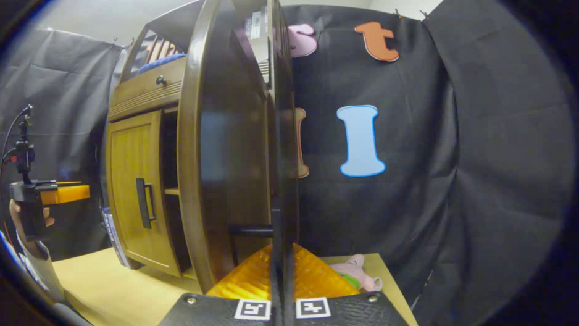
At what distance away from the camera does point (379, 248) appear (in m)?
0.695

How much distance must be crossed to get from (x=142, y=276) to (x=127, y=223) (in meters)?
0.235

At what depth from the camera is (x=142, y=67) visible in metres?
0.424

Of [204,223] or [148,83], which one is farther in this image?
[148,83]

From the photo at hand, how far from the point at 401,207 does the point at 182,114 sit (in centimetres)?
81.1

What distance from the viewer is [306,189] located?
715 millimetres

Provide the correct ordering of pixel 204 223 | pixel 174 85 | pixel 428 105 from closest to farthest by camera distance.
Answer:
pixel 204 223, pixel 174 85, pixel 428 105

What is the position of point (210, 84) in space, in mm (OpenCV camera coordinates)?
(-56, -64, 123)

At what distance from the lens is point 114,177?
417 millimetres

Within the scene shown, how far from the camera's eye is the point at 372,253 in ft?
2.285

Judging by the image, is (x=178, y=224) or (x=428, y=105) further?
(x=428, y=105)

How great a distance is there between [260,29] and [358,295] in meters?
0.655

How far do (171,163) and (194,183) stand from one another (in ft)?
1.353

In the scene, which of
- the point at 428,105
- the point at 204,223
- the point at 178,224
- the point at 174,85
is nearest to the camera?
the point at 204,223

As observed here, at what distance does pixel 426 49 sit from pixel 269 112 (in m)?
0.968

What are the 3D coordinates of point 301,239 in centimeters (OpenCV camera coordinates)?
(4.9, 33.5, 71.4)

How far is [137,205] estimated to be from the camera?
0.403 metres

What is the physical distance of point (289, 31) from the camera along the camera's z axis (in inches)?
29.28

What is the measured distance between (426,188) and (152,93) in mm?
1019

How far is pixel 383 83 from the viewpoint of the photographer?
2.290 feet

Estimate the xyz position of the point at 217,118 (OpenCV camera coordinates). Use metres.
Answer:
(-0.053, -0.037, 0.137)

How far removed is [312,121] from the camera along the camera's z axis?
0.718 meters

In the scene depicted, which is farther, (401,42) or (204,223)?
(401,42)
